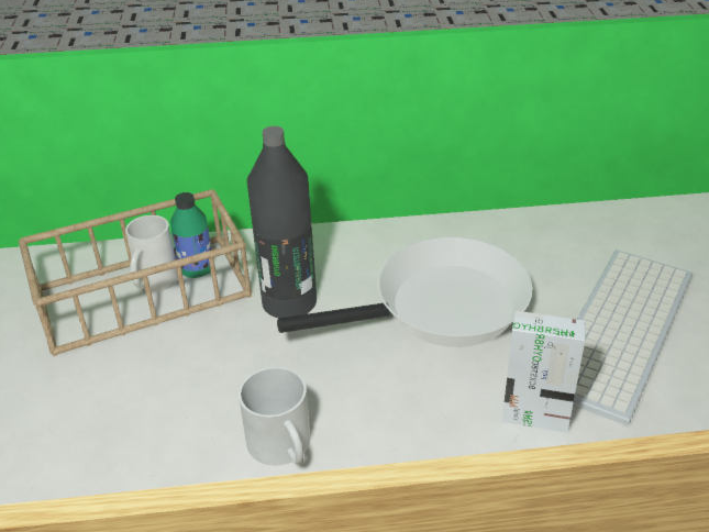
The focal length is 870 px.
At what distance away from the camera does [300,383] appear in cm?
113.1

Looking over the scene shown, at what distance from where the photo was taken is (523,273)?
1362 millimetres

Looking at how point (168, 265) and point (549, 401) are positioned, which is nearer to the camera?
point (549, 401)

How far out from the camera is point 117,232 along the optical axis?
171.0cm

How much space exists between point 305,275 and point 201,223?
20.1cm

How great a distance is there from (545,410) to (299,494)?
2.024 feet

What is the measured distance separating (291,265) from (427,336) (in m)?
0.227

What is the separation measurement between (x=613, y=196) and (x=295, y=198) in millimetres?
832

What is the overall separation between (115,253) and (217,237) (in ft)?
0.569

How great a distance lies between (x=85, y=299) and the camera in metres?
1.407

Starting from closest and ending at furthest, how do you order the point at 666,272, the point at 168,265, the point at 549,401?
the point at 549,401 < the point at 168,265 < the point at 666,272

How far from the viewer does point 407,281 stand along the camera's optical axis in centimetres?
141.1

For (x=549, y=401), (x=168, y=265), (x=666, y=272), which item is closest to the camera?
(x=549, y=401)

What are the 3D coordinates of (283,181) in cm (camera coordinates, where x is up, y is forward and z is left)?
(11.7, 120.7, 9.9)

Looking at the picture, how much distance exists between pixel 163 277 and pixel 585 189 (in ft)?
2.867

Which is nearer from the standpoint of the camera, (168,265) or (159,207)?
(168,265)

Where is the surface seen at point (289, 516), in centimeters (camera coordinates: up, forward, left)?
(-17.6, 61.5, 4.6)

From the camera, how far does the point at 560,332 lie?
106.6 cm

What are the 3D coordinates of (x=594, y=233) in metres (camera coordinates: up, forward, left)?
(0.057, 1.505, -0.421)

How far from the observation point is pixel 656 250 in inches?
57.65

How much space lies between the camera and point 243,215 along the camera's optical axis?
1.715 m

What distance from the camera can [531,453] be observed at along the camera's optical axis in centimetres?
62.5
